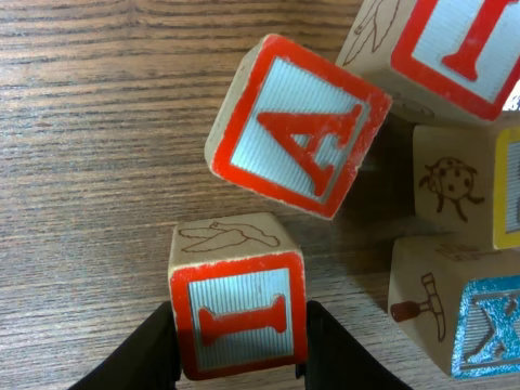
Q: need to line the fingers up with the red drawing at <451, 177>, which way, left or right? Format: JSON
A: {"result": "right"}
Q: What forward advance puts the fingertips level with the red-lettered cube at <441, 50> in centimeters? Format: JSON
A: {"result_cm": 0.6}
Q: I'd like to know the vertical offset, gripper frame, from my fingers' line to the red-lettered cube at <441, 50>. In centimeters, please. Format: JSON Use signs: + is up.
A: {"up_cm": 6.8}
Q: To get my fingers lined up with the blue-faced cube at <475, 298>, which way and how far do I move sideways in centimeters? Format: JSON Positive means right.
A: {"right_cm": 5.9}
